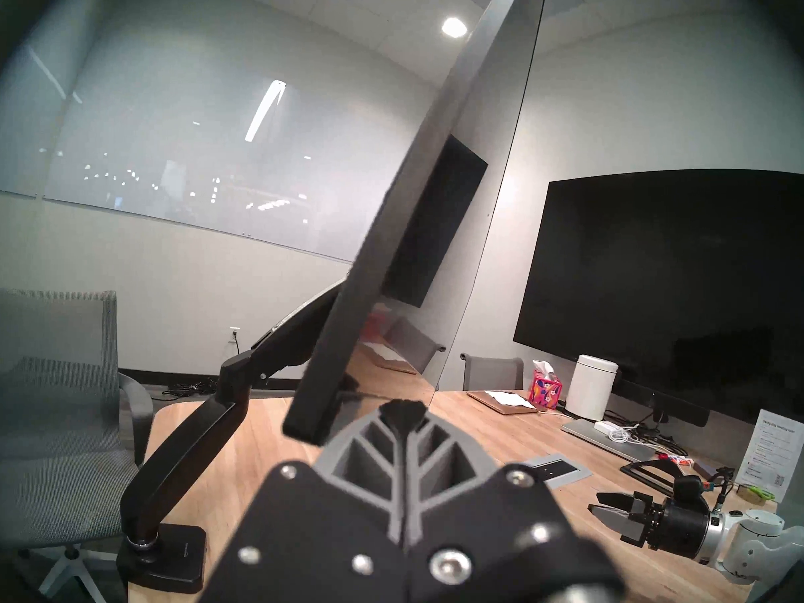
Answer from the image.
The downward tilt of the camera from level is 4°.
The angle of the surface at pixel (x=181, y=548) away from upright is 81°.
